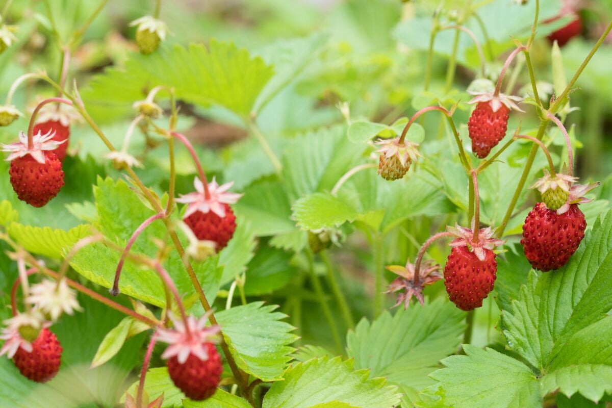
Q1. The ripe red strawberry at (470, 266) or the green stem at (323, 301): which one is nearer the camera?
A1. the ripe red strawberry

Q2. Distance from pixel (549, 262) to the green stem at (323, 301)?
A2. 0.079 m

Q3. Say the depth of the green leaf at (186, 78).
A3. 0.271 m

Q4. What's the distance from my viewpoint to the strawberry crown at (211, 200)?
A4. 0.181 m

Q5. What's the depth to the red strawberry at (552, 236)?
A5. 0.194 m

Q6. Checking: how far is the strawberry crown at (211, 200) from the red strawberry at (552, 236)?
A6. 0.068 m

Q7. Roughly how much farther back than pixel (549, 262) is pixel (374, 189)?
A7. 0.043 m

